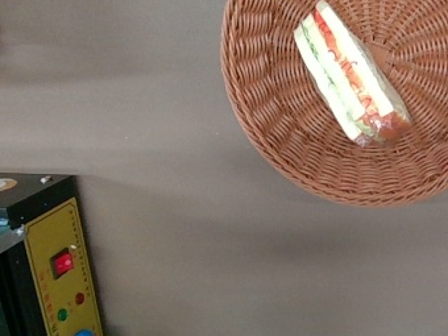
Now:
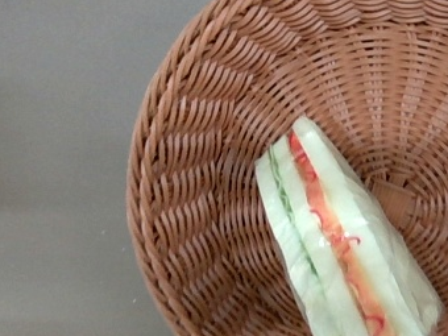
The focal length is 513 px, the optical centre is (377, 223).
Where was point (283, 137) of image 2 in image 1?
[310, 14]
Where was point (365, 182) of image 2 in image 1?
[360, 39]
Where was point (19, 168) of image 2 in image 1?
[144, 46]
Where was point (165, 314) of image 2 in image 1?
[245, 127]
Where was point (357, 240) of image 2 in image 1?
[356, 63]
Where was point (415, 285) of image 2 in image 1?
[389, 90]
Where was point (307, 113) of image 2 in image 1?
out of view
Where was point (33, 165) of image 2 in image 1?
[153, 44]
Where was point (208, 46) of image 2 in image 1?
out of view
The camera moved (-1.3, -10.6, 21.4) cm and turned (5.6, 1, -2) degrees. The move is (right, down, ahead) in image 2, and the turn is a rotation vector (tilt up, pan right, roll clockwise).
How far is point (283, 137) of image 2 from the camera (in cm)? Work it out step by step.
In image 1: (310, 14)
Lens distortion: small
Corrected for the turn = (310, 14) rotated by (-5.6, -1, 2) degrees = (310, 68)
Disparity in y = 68 − 137 = -69 px
Pixels from centre = 68 − 223 = -155 px
Depth = (focal length × move down − pixels from centre × move ahead) / disparity = (513 × (-10.6) − (-155) × 21.4) / (-69) = (-5437.8 − (-3317)) / (-69) = -2120.8 / (-69) = 30.7 cm
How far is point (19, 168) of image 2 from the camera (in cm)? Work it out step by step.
In image 1: (144, 46)
Lens distortion: small
Corrected for the turn = (144, 46) rotated by (-5.6, -1, 2) degrees = (145, 91)
Disparity in x = 145 − 19 = 126 px
Pixels from centre = 145 − 377 = -232 px
Depth = (focal length × move right − pixels from centre × move ahead) / disparity = (513 × (-1.3) − (-232) × 21.4) / 126 = (-666.9 − (-4964.8)) / 126 = 4297.9 / 126 = 34.1 cm
